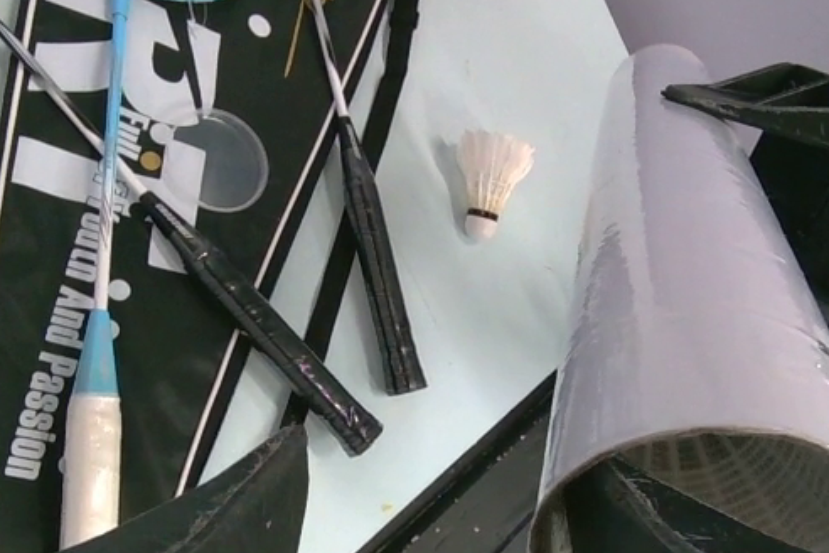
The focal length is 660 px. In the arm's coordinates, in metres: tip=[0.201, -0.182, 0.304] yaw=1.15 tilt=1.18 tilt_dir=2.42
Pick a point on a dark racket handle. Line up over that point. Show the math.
Dark racket handle: pixel (356, 427)
Going straight down, the gripper lands at: (155, 474)
Error right in the image ≈ 0.120 m
Error up in the image ≈ 0.032 m
Image right, in the arm's axes = (cos(yaw), sin(yaw)) = (cos(1.15), sin(1.15)) = (0.408, 0.913)
Image up, in the arm's axes = (-sin(yaw), cos(yaw)) = (-0.913, 0.408)
Move = error right × image right + error up × image up = 0.120 × (0.408, 0.913) + 0.032 × (-0.913, 0.408) = (0.020, 0.123) m
Target = tip + move = (0.201, -0.182) + (0.020, 0.123) = (0.221, -0.059) m
Distance to move = √(0.020² + 0.123²) = 0.125 m
Lined up before the move (within 0.02 m)? 0.125 ≥ 0.02, so no
